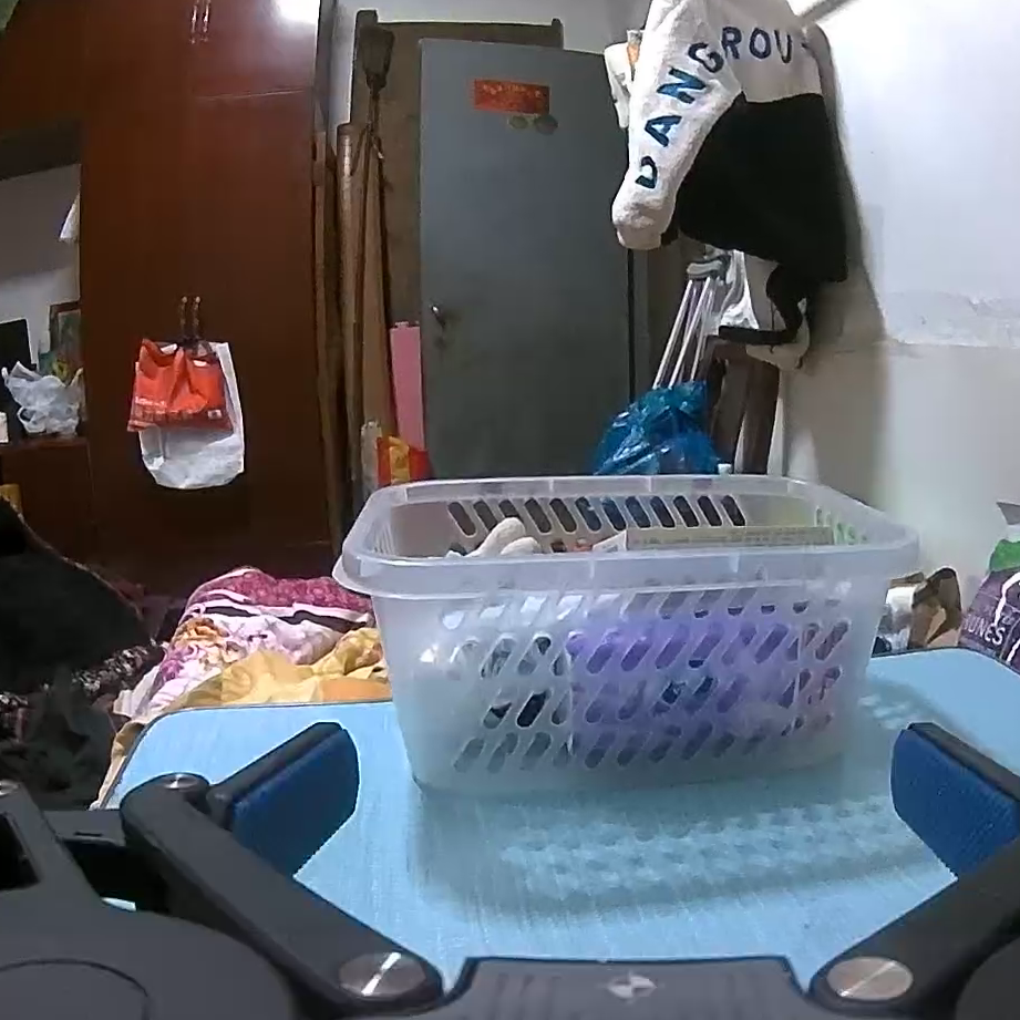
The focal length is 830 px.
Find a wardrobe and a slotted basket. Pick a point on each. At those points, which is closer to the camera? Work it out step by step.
Wardrobe: pixel (203, 201), depth ≈ 214.3 cm
Slotted basket: pixel (624, 632), depth ≈ 38.8 cm
Compare the depths: 38.8 < 214.3
Closer to the camera: slotted basket
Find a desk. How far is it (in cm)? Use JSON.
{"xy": [624, 865], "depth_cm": 35.5}
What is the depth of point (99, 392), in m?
2.19
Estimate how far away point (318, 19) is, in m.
2.11
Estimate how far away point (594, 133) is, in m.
2.74
